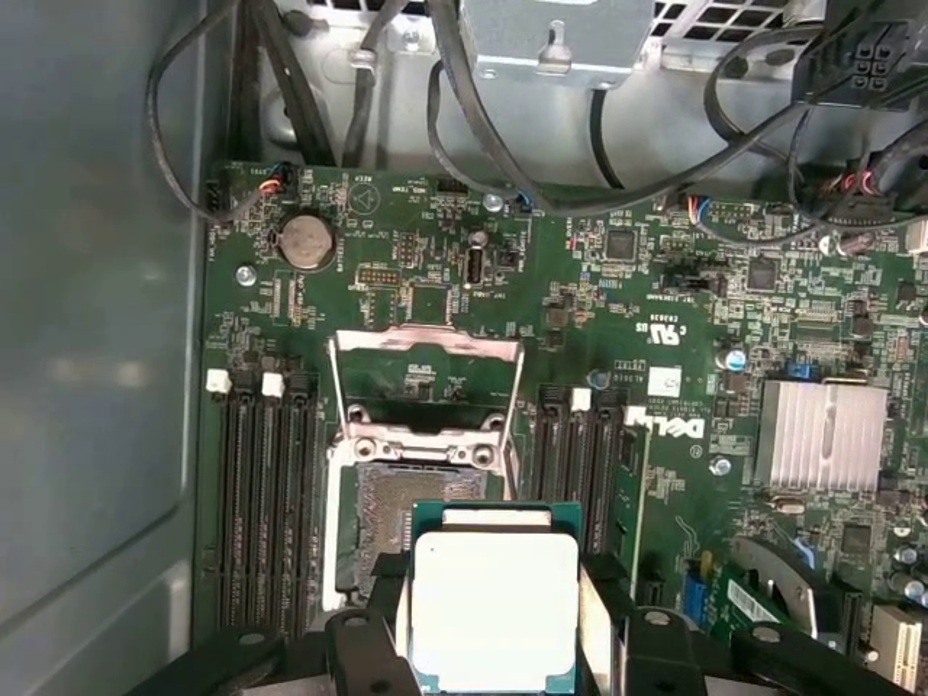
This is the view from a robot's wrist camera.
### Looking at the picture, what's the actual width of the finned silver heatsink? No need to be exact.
Approximately 2 in.

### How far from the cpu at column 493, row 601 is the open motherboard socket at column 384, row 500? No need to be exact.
About 4 in.

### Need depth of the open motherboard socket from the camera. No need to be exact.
About 9 in from the camera.

